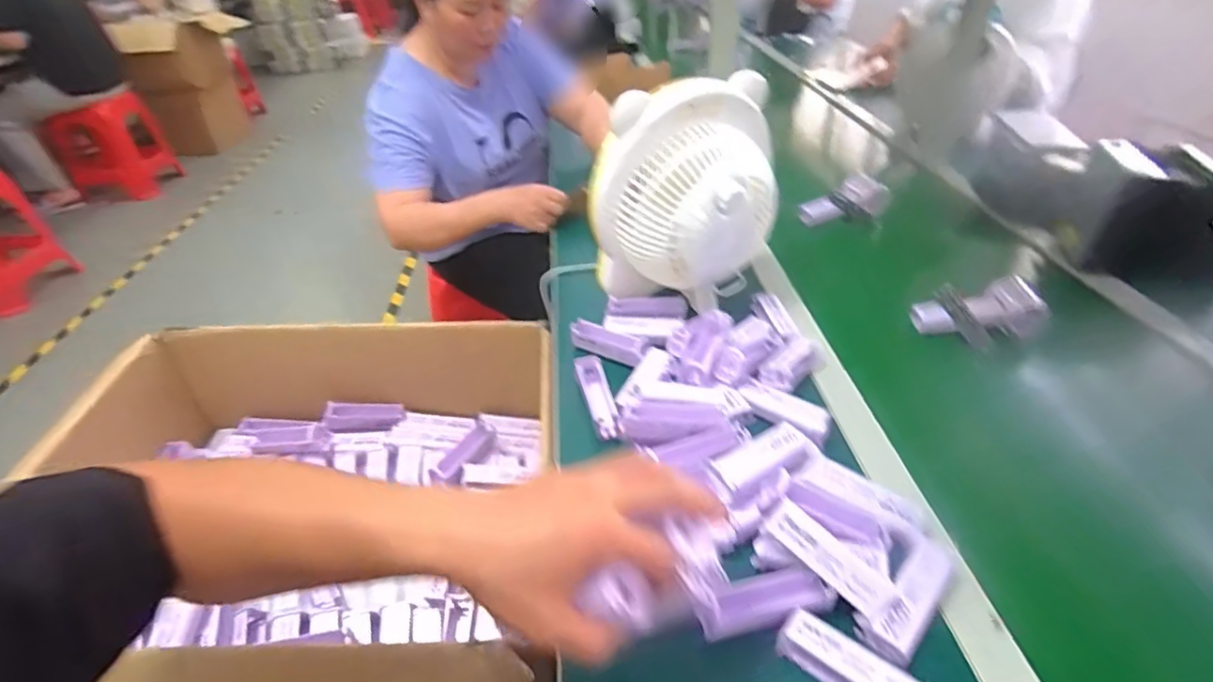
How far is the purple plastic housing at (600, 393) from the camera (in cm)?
69.0
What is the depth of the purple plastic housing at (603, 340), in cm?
73.4
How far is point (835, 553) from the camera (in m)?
0.452
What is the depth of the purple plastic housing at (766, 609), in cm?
45.9
